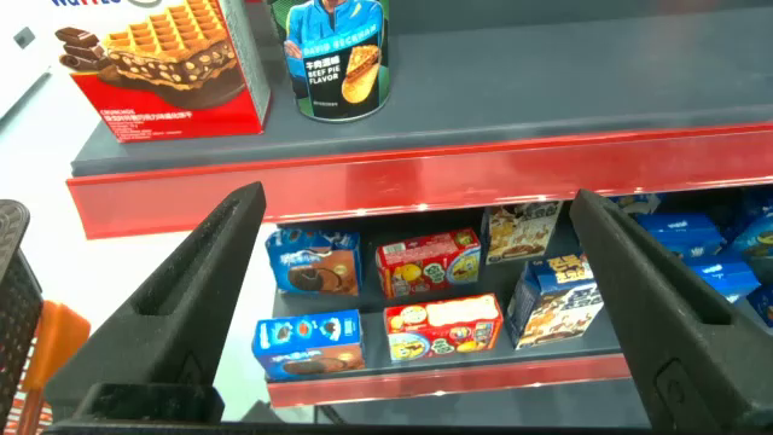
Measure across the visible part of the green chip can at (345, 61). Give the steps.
Real span ≈ 6.1 cm
Opposite edges: (286, 61), (388, 61)
Apparent span = 388 - 286 = 102 px
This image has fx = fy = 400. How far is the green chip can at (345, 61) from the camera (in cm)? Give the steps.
Depth = focal length · real span / apparent span = 400 · 6.1 / 102 = 23.9 cm
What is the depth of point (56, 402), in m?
0.063
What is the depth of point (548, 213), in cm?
58.6
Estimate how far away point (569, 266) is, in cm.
47.6
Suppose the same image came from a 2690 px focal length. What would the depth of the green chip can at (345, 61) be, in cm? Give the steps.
Depth = focal length · real span / apparent span = 2690 · 6.1 / 102 = 160.9 cm
